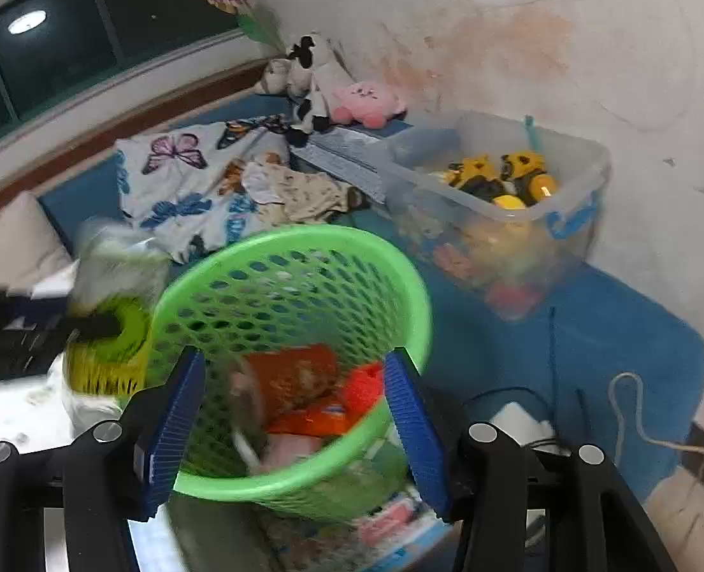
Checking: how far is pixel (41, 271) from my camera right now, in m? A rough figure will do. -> 0.99 meters.
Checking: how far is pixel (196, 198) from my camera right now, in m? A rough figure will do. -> 1.14 meters.
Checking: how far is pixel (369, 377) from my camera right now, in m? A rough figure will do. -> 0.39 meters.
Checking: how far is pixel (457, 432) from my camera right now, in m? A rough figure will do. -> 0.09 meters.
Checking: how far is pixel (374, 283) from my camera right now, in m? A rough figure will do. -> 0.36 meters.
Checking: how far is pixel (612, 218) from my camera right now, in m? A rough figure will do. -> 0.65 meters.
